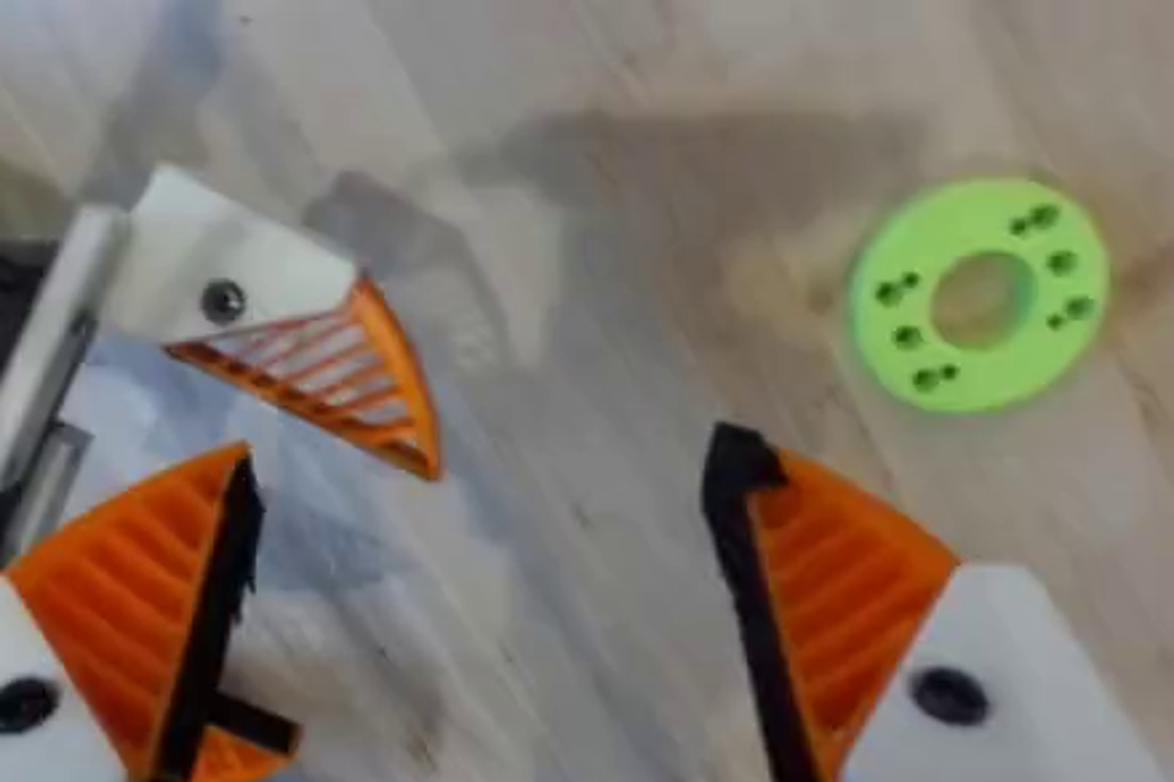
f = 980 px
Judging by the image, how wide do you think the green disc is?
roughly 0.090 m
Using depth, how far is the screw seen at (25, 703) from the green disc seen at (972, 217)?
Looks like 0.347 m.
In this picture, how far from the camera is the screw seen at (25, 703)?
It's 0.135 m away.
